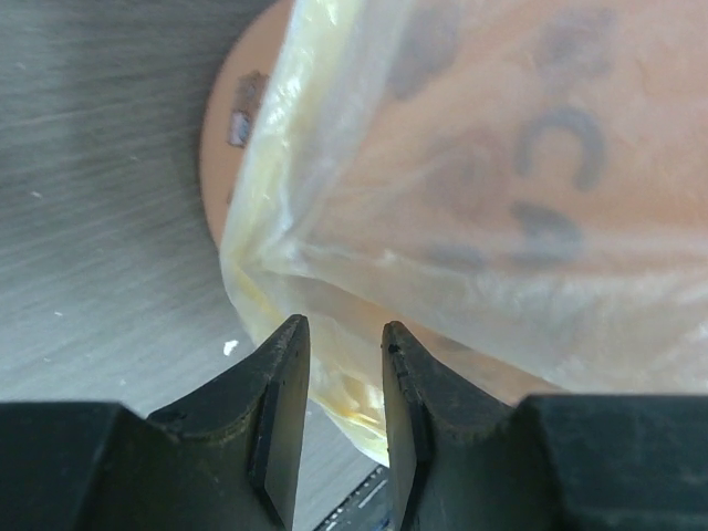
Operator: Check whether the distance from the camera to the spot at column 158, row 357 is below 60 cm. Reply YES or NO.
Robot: YES.
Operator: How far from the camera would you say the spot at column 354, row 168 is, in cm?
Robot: 16.5 cm.
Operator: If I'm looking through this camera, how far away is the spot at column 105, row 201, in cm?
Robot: 21.6 cm.
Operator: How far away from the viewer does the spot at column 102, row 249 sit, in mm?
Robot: 219 mm.
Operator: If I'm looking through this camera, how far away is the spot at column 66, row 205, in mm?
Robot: 205 mm.
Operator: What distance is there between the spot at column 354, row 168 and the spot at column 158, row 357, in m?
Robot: 0.158 m.
